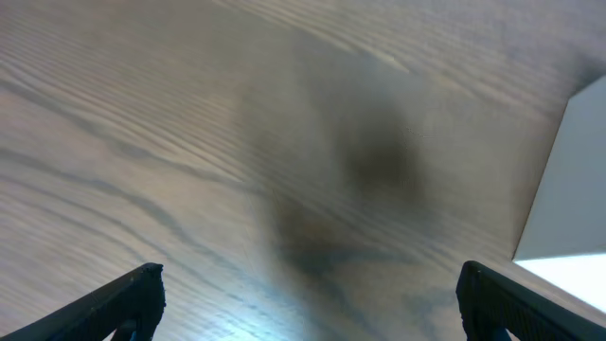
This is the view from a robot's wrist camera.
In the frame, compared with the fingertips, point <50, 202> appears higher.
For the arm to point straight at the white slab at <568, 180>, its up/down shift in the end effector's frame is 1.7 inches down.
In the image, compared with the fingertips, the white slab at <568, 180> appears higher.
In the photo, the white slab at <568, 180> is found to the right of the gripper.
